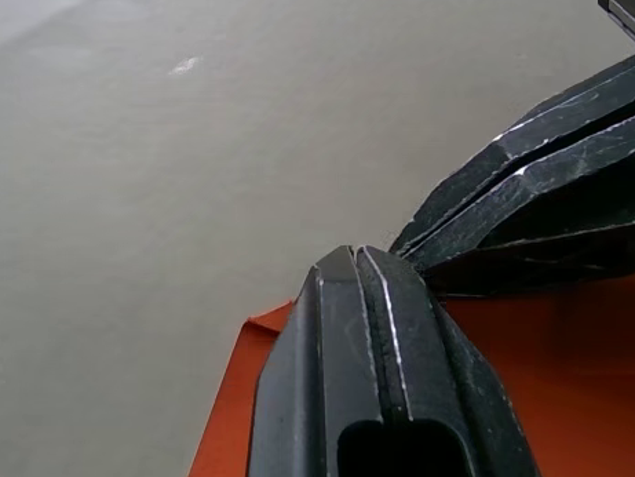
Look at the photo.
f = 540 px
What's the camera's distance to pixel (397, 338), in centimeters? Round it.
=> 7 centimeters
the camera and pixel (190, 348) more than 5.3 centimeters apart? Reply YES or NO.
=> YES
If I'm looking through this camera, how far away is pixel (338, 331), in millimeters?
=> 68 millimeters
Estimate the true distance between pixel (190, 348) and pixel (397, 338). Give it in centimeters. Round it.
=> 4 centimeters
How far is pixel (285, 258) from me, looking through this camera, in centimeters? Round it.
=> 11 centimeters
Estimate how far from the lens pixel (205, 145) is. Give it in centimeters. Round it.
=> 13 centimeters
